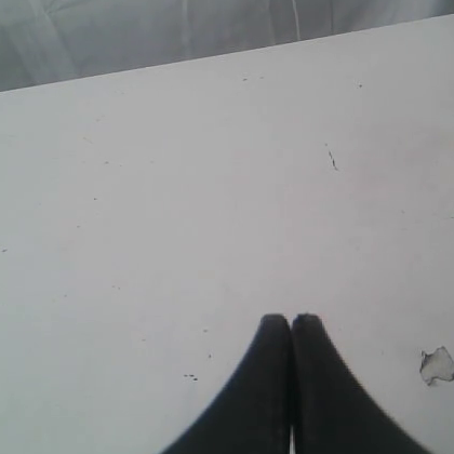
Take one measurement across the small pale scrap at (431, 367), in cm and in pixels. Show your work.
Real size ≈ 1.9 cm
Edge pixels: (419, 370), (453, 362)
Apparent size = √((453 - 419)² + (370 - 362)²) = 35 px
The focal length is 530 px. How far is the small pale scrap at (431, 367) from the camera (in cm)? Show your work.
Distance from the camera = focal length × real size / apparent size = 530 × 1.9 / 35 = 28.8 cm
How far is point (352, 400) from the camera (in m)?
0.082
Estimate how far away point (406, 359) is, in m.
0.299
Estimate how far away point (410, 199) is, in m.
0.406
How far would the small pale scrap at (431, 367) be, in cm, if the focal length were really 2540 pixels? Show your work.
Distance from the camera = focal length × real size / apparent size = 2540 × 1.9 / 35 = 137.9 cm
